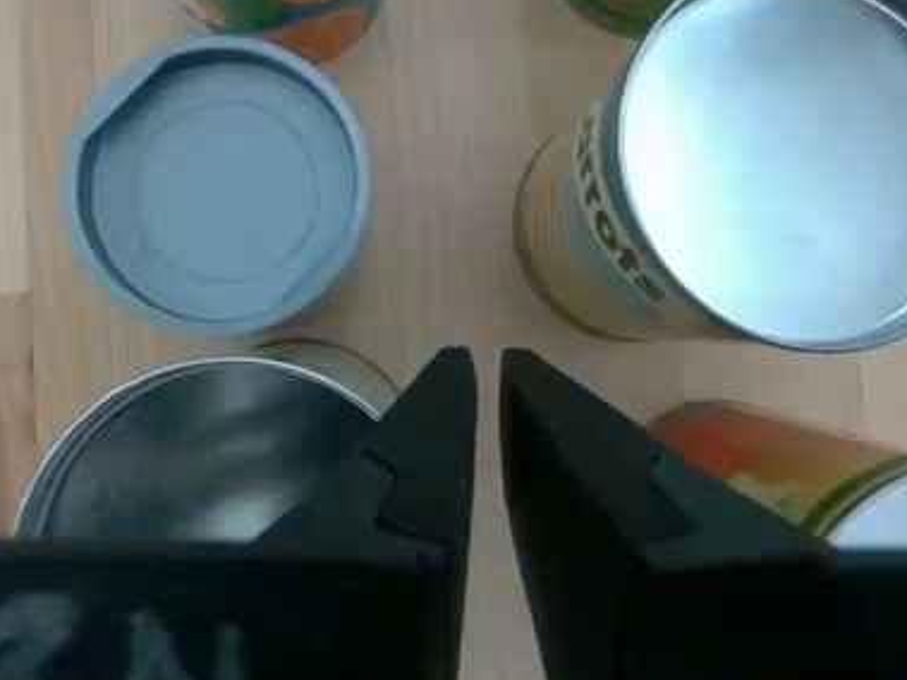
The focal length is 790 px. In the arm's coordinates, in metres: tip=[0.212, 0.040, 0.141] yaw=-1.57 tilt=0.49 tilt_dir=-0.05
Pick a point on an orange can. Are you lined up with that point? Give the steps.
Orange can: at (877, 496)
Spot straight below the gripper: (432, 371)
Offset right in the image: about 0.069 m
Offset up in the image: about -0.019 m
Image right, in the arm's axes = (cos(yaw), sin(yaw)) = (cos(-1.57), sin(-1.57)) = (0.001, -1.000)
Image up, in the arm's axes = (-sin(yaw), cos(yaw)) = (1.000, 0.001)
Move = offset right * image right + offset up * image up = 0.069 * (0.001, -1.000) + (-0.019) * (1.000, 0.001) = (-0.019, -0.069) m
Target = tip + move = (0.212, 0.040) + (-0.019, -0.069) = (0.193, -0.029) m
Distance to move = sqrt((-0.019)^2 + (-0.069)^2) = 0.072 m
Lined up (within 0.02 m)? 0.072 >= 0.02, so no
